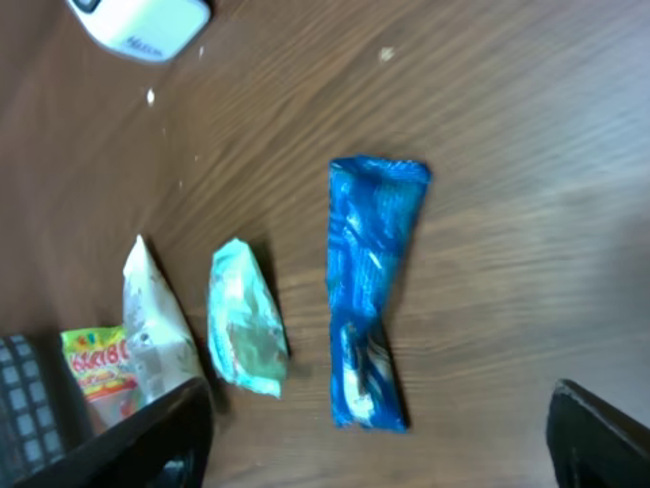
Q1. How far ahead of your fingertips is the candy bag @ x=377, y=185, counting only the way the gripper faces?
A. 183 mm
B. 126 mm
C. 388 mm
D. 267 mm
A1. A. 183 mm

